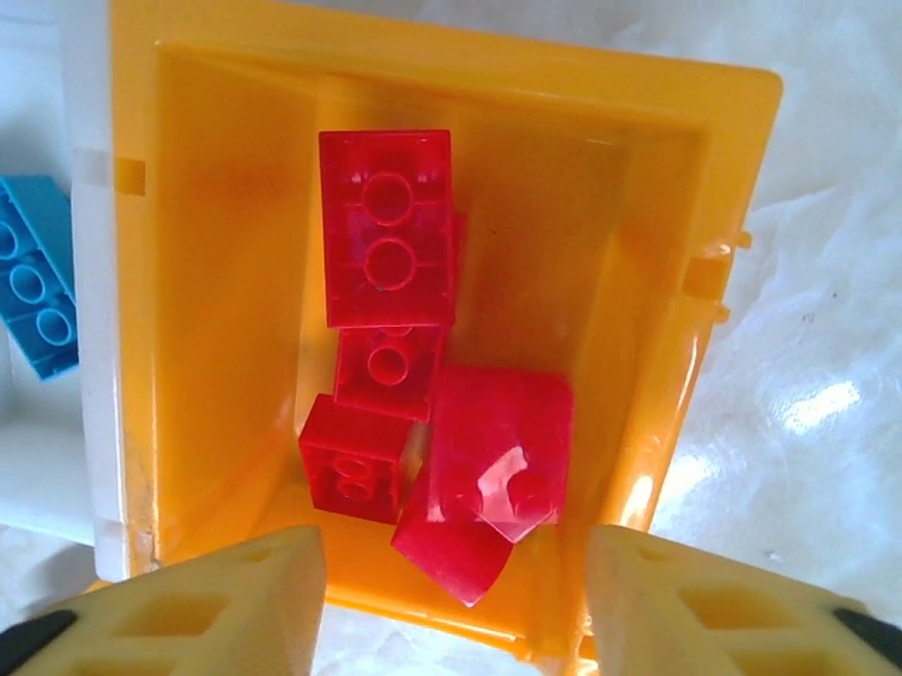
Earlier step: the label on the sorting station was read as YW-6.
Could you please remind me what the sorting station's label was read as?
YW-6
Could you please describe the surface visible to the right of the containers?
It is a shiny, pale surface with a whitish, marble-like look.
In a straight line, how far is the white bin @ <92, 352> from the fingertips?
About 94 mm
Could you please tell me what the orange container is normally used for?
Holding or sorting small items
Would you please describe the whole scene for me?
An orange plastic bin holding several red toy bricks is seen from above. Beside it on the left is part of a white container with a blue brick in it. Two blurry yellowish gripper fingers reach in from the bottom of the view.
